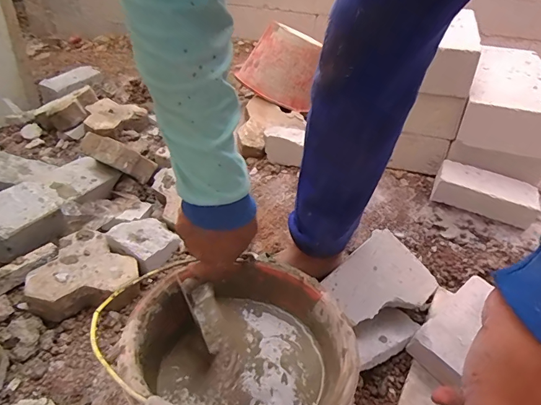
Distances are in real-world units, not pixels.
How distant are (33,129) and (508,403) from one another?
1333 millimetres

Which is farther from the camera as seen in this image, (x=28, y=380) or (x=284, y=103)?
(x=284, y=103)

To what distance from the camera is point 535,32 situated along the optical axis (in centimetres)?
180.9

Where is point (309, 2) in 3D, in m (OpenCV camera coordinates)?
(0.210, -1.078, 2.108)

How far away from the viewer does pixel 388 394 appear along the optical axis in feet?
2.068

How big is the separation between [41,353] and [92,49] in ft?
6.538

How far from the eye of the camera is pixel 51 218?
0.820 m

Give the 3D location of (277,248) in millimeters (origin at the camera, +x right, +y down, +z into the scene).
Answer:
(15, 95, 806)

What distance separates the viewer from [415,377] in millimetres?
634

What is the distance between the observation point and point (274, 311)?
0.607 m

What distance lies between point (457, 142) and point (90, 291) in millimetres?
813

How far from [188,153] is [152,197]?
0.722m

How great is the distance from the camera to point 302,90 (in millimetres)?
1133

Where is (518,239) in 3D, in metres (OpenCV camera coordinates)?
(0.505, 0.076, 0.797)

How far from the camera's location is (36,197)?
819 mm

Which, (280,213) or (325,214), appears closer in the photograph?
(325,214)

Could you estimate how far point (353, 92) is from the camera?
1.636 ft

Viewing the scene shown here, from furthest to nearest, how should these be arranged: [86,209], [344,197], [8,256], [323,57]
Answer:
1. [86,209]
2. [8,256]
3. [344,197]
4. [323,57]

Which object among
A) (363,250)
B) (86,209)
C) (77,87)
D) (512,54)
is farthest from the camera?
(77,87)

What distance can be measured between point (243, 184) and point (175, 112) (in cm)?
9.2

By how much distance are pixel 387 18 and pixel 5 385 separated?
0.751 meters

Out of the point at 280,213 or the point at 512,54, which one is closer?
the point at 280,213

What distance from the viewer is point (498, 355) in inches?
9.19
